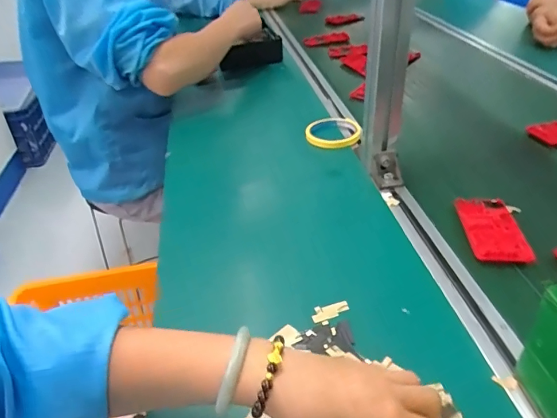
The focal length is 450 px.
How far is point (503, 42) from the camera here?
198.7 centimetres

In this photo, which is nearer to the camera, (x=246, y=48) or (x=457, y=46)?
(x=246, y=48)

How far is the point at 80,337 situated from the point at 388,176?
18.03 inches

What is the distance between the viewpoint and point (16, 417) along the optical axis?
287mm

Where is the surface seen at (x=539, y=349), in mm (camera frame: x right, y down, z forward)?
(198, 106, 346)

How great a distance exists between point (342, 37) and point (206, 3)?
516 mm

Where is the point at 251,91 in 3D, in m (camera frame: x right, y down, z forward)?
(-0.059, -0.258, 0.975)

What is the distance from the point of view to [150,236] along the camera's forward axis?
3.839 ft

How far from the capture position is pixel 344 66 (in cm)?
101.5

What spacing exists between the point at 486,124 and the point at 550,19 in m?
0.475

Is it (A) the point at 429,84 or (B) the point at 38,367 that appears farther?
(A) the point at 429,84

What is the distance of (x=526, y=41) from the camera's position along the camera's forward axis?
1093mm

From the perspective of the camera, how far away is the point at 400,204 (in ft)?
1.954

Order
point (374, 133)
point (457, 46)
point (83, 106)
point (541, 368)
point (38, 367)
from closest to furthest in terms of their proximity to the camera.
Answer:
point (38, 367) < point (541, 368) < point (374, 133) < point (83, 106) < point (457, 46)

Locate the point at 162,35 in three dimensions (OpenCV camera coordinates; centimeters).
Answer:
(-21.3, -31.8, 81.2)

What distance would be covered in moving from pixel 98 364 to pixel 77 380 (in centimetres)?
1.6

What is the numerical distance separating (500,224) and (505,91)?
103.5cm

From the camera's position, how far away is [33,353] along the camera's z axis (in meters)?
0.293

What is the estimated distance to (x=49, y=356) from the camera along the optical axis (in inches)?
11.57

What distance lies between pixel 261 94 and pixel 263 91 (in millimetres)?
14

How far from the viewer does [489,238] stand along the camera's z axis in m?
0.522

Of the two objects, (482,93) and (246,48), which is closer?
(246,48)

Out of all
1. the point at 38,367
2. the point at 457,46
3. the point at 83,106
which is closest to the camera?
the point at 38,367
